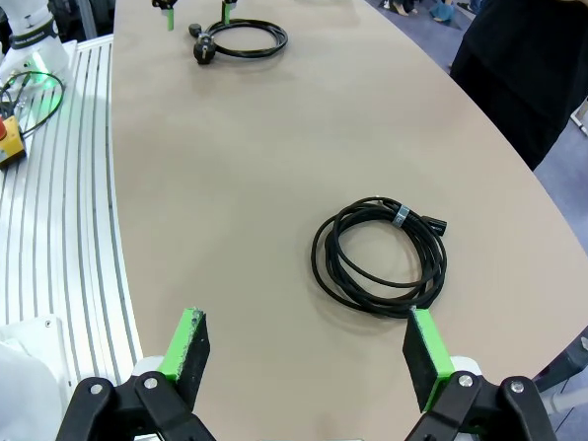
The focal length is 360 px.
The surface at <550, 90> is at a depth of 579 mm.
The surface at <567, 132> is at a depth of 2239 mm.
The surface at <503, 86> is at a depth of 673 mm.
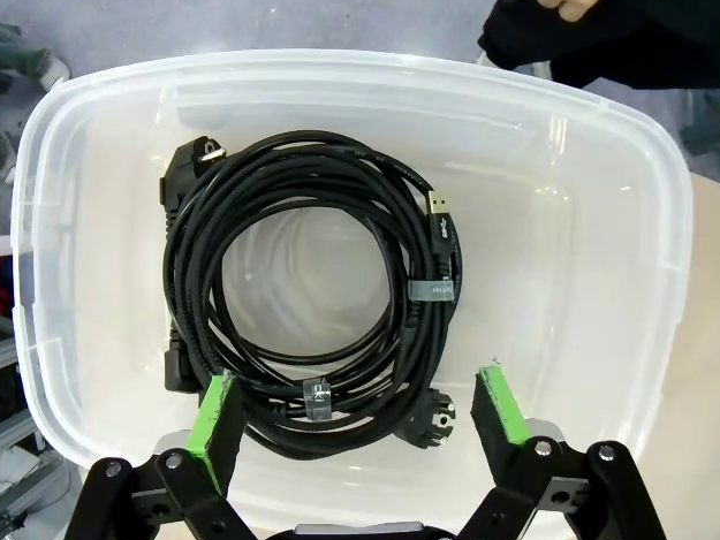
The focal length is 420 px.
The surface at <213, 515> is at a depth of 74 mm.
The surface at <218, 237> is at a depth of 217 mm.
The surface at <313, 271> is at a depth of 269 mm.
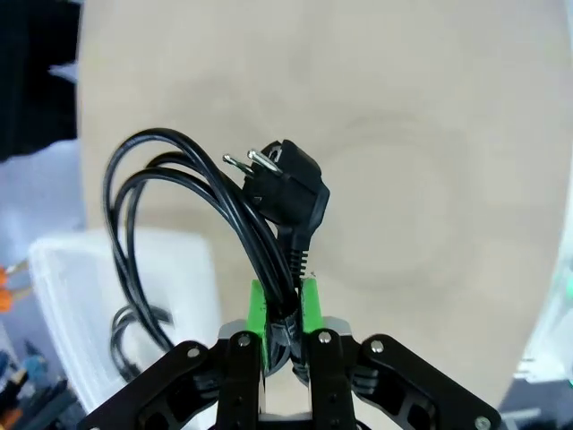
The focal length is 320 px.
The surface at <528, 175> is at a depth of 261 mm.
The surface at <92, 340> is at a depth of 376 mm.
The surface at <555, 155> is at a depth of 248 mm.
